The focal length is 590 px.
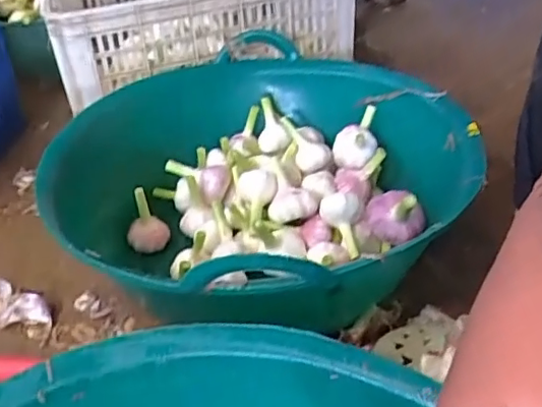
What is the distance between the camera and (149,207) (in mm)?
893

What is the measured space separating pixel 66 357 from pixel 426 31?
4.084 ft

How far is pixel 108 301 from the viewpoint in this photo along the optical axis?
791 millimetres

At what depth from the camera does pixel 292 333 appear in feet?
1.65

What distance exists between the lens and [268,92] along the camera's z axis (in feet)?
3.16

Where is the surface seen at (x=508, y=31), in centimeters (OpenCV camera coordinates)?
(57.3, -41.5, 145.1)

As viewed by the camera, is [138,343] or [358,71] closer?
[138,343]

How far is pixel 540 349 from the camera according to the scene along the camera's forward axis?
0.973 ft

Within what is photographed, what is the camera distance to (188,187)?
87.4cm

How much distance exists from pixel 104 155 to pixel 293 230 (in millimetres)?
305

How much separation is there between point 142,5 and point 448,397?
0.77 m

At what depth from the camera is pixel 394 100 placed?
2.939 feet

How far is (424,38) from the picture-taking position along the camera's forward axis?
145.5cm

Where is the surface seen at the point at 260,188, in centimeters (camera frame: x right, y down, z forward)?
(-1.5, -2.1, 84.5)

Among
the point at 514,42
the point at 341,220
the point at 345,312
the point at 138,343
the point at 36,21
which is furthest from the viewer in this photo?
the point at 514,42

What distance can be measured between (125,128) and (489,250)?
0.58 meters

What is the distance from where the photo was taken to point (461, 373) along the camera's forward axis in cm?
31.3

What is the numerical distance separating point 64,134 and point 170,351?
43.5cm

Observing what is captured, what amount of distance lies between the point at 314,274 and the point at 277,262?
0.04 meters

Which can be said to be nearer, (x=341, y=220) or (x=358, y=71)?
(x=341, y=220)

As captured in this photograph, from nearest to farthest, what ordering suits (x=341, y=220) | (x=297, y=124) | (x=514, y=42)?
(x=341, y=220)
(x=297, y=124)
(x=514, y=42)

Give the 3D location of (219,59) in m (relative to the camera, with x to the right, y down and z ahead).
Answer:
(-0.086, -0.239, 0.981)

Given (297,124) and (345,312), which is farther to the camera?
(297,124)
